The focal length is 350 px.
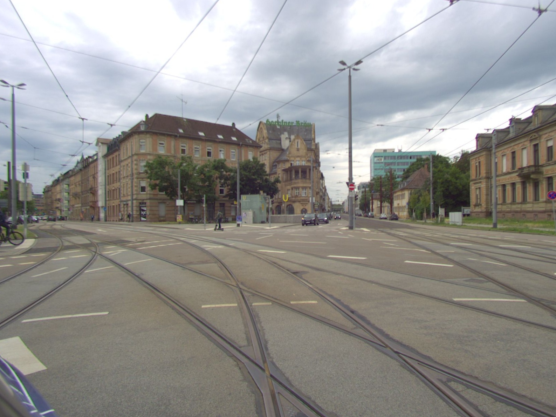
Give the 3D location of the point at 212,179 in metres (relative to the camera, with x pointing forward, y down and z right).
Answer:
(68.71, -5.51, -12.61)

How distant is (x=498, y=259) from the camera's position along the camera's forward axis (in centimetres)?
1054

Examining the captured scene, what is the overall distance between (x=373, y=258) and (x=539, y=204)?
39440 mm

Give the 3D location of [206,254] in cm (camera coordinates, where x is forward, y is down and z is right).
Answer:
(1375, 175, -277)

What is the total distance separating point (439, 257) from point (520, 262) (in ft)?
7.63

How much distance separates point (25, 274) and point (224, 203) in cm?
6071

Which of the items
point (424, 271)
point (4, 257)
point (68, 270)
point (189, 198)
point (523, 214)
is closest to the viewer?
point (424, 271)

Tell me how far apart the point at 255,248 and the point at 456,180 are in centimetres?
6155

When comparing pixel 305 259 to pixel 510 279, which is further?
pixel 305 259

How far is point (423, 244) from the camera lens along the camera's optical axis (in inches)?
638

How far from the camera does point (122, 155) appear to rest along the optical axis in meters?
69.0

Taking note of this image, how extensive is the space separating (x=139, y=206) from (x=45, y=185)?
649 inches

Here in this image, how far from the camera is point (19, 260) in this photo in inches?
506

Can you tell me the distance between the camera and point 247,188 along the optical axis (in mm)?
62082

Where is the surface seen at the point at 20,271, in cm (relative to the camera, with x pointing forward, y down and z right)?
(1025, 172, -726)

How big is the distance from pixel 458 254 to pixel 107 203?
259 ft

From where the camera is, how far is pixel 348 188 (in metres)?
29.9

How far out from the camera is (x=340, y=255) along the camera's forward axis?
12.2m

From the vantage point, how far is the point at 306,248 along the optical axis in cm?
1492

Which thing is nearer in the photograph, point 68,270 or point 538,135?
point 68,270

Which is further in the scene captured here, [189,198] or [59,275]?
[189,198]

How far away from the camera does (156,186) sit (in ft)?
204

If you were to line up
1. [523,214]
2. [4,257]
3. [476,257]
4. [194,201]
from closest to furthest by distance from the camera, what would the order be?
1. [476,257]
2. [4,257]
3. [523,214]
4. [194,201]
